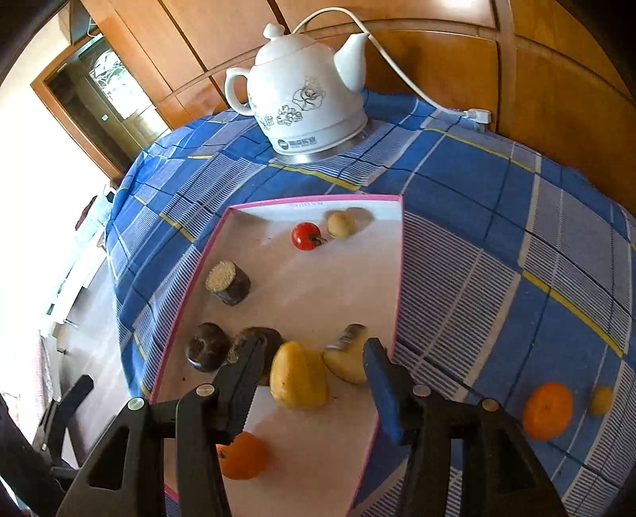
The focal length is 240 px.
To drag a selection box from the center of the orange at pixel column 243, row 458 to the center of the white kettle in top-origin pixel coordinates, would the y displacement be negative or positive?
[A] negative
[B] positive
[A]
If a point cloud filter discards everything beyond a cutoff distance, which of the white kettle or the small yellow fruit at pixel column 299, row 374 could survive while the other is cut?
[A] the small yellow fruit
[B] the white kettle
[A]
